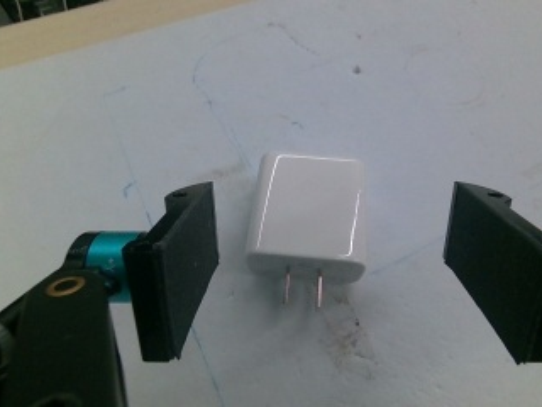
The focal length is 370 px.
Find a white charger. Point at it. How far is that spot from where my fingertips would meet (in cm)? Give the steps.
Where the fingertips would meet: at (332, 209), depth ~ 11.2 cm
White charger: at (305, 234), depth ~ 14.7 cm
Ahead = object depth - fingertip depth = 14.7 - 11.2 = 3.5 cm
Right of the fingertips ~ -0.7 cm
Down from the fingertips ~ 1.1 cm
Total distance = sqrt(ahead**2 + right**2 + down**2) = sqrt(3.5**2 + (-0.7)**2 + 1.1**2) = 3.7 cm
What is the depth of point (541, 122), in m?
0.216
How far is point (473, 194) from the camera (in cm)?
9.9
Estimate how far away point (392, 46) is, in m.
0.245
